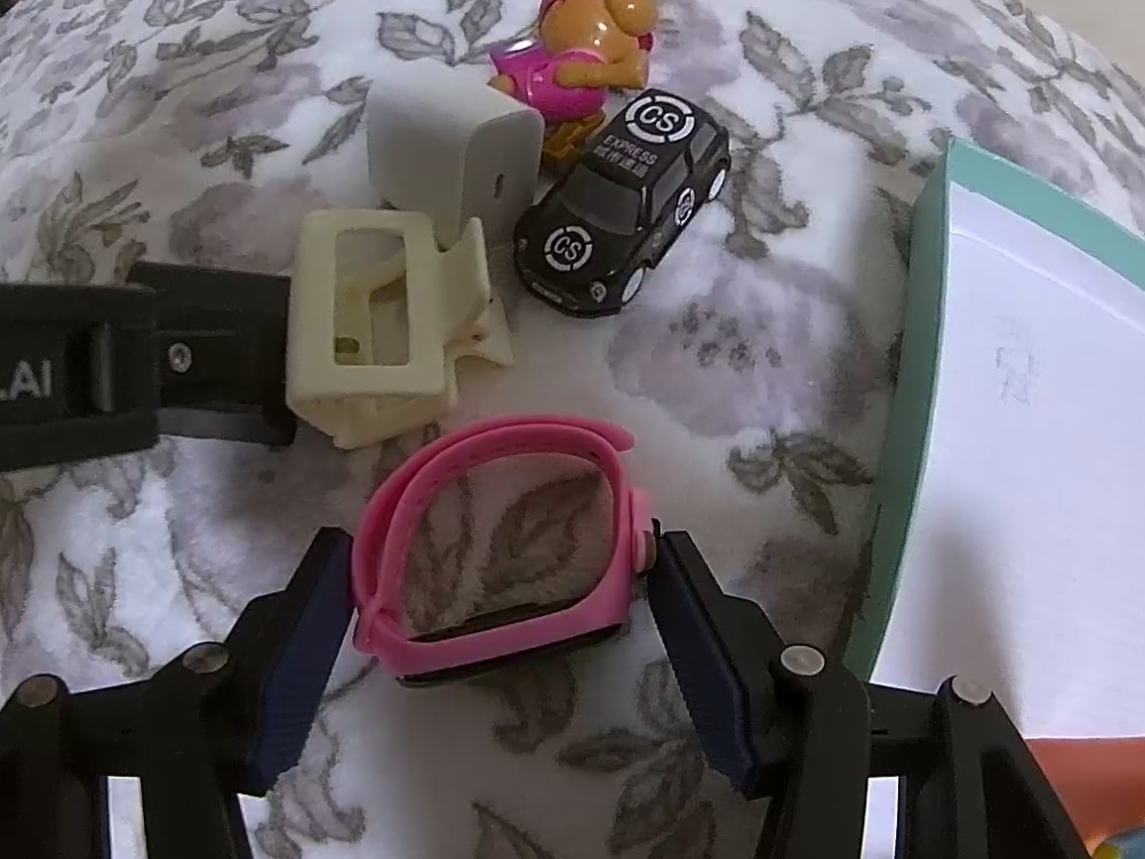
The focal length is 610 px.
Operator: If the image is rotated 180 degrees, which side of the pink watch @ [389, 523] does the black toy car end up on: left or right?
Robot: Left
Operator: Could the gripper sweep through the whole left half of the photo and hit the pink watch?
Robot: Yes
